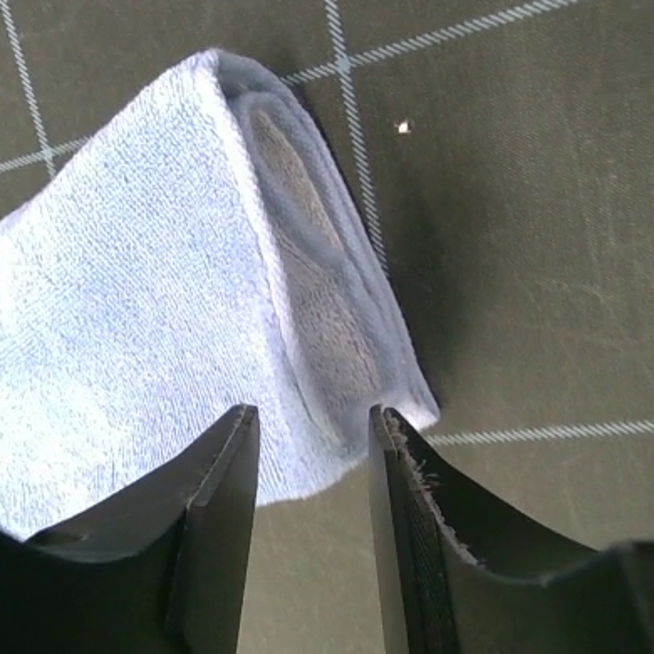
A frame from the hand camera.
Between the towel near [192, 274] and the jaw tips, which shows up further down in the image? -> In the image, the jaw tips appear further down.
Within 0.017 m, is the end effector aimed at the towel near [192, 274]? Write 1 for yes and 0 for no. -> 0
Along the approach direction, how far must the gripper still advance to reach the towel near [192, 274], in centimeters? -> 4.2 cm in the pointing direction.
